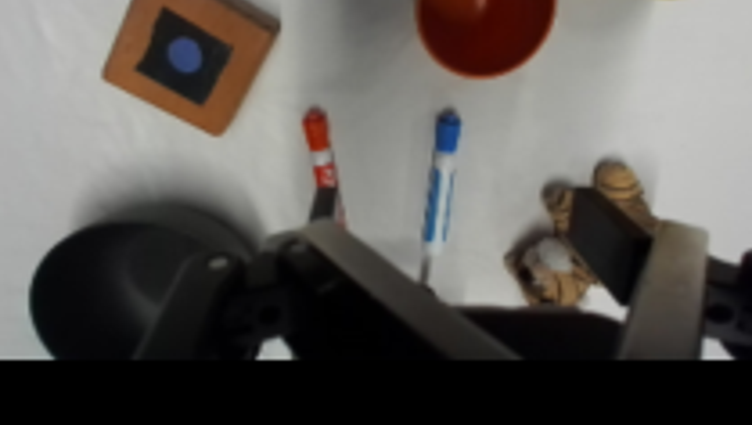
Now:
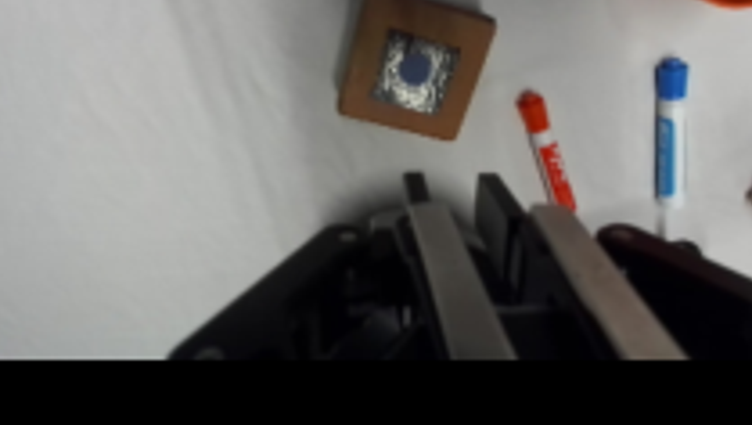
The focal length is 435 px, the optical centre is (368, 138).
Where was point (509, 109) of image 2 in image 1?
[295, 122]
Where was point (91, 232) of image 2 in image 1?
out of view
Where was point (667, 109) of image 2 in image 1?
[438, 159]
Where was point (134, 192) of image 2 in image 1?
out of view
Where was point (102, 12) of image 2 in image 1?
out of view
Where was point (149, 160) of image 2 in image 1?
out of view
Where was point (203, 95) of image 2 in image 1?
out of view
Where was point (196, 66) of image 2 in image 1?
out of view
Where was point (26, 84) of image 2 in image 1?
out of view
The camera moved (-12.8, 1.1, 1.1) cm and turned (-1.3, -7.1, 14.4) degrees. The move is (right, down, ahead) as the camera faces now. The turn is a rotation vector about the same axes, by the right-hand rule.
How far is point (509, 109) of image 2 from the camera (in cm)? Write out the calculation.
In image 1: (295, 122)
Lens distortion: small
Corrected for the turn = (295, 122) rotated by (1.3, 7.1, -14.4) degrees = (346, 124)
Parallax in x = 346 - 509 = -163 px
Pixels from centre = 346 - 368 = -22 px
Depth = (focal length × move right - pixels from centre × move ahead) / parallax = (435 × (-12.8) - (-22) × 1.1) / (-163) = (-5568 - (-24.2)) / (-163) = -5543.8 / (-163) = 34.0 cm
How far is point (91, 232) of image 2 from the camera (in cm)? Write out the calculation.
In image 1: out of view, so can't triangulate
Depth ≈ 37.8 cm
